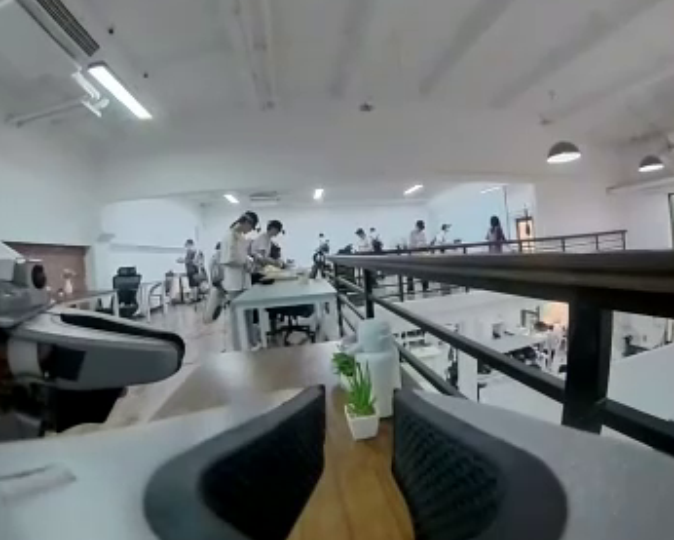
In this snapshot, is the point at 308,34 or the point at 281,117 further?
the point at 281,117

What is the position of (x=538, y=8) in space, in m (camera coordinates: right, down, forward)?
(2.029, -2.638, 2.009)

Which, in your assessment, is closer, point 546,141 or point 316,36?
point 316,36

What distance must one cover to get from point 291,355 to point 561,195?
5.295 m

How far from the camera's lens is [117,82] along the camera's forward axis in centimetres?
228.7

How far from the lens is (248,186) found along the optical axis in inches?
165.15

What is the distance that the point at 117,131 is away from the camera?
3.853 m

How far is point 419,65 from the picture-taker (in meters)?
3.216

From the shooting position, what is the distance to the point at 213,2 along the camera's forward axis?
207.1 cm

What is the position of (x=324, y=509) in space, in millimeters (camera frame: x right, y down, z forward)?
(-19, 297, 318)

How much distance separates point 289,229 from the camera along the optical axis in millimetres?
4881

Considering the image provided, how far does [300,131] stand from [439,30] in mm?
2275

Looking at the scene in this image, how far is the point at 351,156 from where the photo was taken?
13.585 ft

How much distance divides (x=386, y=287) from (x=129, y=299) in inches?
168.26

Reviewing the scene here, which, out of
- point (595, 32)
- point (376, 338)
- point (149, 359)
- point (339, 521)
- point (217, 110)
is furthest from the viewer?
point (217, 110)

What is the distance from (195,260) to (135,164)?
183.6 cm

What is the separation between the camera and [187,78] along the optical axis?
3.144 meters

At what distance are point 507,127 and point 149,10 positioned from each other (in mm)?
4938

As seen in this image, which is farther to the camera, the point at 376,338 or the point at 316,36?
the point at 316,36

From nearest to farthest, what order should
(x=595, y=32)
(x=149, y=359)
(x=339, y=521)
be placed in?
(x=149, y=359) < (x=339, y=521) < (x=595, y=32)

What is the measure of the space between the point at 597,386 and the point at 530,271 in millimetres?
203

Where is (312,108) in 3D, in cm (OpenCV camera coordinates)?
(-37.1, -232.9, 395.6)

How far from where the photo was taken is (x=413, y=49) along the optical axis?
293.2cm
